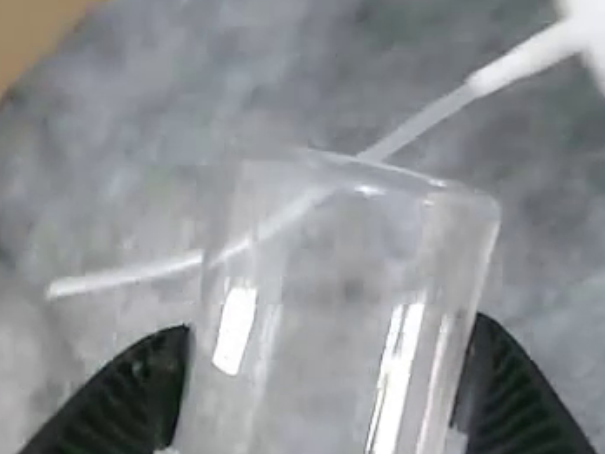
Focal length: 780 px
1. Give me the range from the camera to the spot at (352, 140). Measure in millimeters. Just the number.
162
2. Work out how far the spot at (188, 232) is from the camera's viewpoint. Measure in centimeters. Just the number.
18.7
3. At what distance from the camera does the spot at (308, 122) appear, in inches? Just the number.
6.5
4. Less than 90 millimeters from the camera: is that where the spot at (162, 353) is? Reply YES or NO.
NO
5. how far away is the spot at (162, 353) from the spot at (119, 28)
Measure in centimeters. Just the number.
8.7
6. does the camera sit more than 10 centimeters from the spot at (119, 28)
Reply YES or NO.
YES
